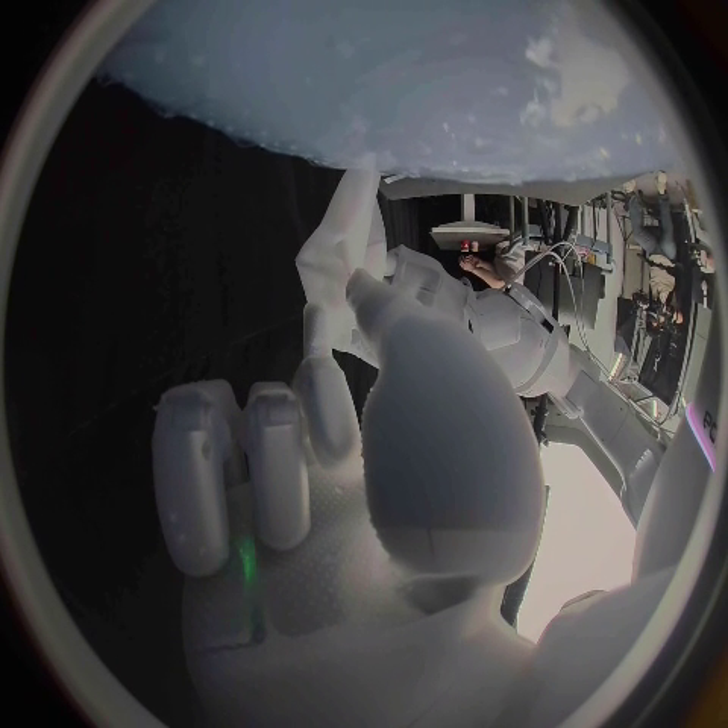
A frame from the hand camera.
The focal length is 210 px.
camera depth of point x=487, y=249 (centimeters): 140
